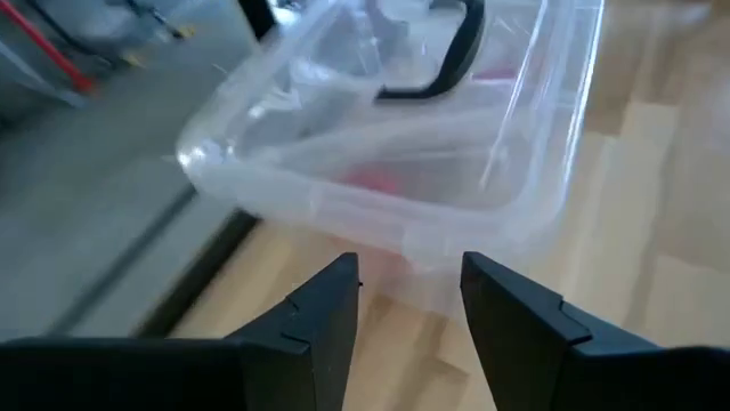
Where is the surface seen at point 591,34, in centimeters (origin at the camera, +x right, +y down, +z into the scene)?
(12.7, -9.9, 20.9)

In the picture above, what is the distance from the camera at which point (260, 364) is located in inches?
1.59

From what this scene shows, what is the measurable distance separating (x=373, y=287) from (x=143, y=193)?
1.726 meters

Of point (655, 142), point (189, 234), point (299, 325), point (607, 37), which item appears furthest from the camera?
point (189, 234)

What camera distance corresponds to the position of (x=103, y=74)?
2.463 m

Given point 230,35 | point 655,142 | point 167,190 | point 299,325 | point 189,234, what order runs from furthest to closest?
point 230,35 → point 167,190 → point 189,234 → point 655,142 → point 299,325

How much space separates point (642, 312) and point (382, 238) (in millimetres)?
203

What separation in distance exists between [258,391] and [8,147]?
3035mm

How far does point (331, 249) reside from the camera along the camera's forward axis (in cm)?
33.8

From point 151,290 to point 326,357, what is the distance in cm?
149.0

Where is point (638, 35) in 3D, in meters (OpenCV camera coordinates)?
(0.297, -0.190, 0.401)

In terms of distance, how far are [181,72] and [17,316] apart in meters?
1.545

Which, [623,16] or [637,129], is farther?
[623,16]

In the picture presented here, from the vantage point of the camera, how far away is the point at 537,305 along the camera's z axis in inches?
2.79

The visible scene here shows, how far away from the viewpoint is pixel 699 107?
1.083ft

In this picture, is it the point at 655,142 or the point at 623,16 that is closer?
the point at 655,142

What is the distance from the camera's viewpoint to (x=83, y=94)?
92.71 inches

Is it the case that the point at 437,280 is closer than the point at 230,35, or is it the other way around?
the point at 437,280

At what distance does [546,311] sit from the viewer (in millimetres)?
68

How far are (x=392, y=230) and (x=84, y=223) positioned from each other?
6.410 ft

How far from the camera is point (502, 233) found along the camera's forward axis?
151mm

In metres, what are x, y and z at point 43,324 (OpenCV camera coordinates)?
(-1.189, 0.423, 1.338)

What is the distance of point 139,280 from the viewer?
135.8 cm
